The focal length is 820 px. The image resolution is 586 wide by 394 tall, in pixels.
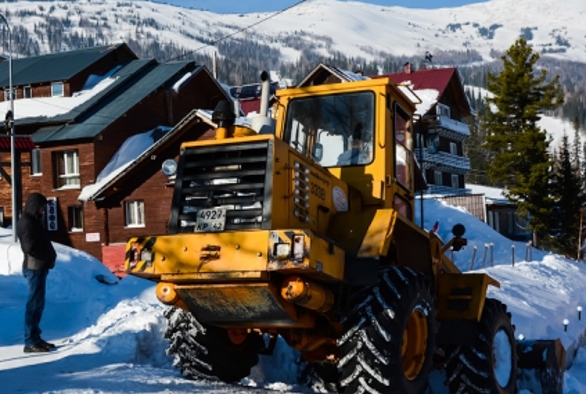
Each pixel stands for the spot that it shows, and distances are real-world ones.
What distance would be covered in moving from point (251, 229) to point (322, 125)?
218cm

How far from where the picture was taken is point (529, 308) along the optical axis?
22.1 metres

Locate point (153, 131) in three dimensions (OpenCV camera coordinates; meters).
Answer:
(-6.96, -3.27, 41.02)

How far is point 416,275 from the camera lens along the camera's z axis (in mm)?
7950

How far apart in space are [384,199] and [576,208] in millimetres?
45834

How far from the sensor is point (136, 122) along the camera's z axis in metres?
41.7

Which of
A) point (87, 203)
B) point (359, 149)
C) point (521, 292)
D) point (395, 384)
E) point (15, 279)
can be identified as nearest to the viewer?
point (395, 384)

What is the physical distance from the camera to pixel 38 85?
147ft

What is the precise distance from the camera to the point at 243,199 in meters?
7.41

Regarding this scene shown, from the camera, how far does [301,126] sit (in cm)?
907

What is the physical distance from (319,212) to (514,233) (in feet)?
169

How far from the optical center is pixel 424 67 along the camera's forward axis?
63461 millimetres

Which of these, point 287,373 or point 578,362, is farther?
point 578,362

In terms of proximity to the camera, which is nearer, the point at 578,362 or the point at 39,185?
the point at 578,362

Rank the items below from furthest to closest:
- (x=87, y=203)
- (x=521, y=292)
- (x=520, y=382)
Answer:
(x=87, y=203) → (x=521, y=292) → (x=520, y=382)

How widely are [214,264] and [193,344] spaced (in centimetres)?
184

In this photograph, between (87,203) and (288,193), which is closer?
(288,193)

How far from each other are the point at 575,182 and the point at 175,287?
47.7 m

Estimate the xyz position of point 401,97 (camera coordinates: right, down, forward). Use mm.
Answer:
(1191, -1091, 9037)

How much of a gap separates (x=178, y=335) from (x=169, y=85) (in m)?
35.4

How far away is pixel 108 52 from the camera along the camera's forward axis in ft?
152

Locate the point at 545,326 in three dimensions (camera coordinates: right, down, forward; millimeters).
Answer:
(6404, 3289, 20652)

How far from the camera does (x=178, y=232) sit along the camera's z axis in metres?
7.70
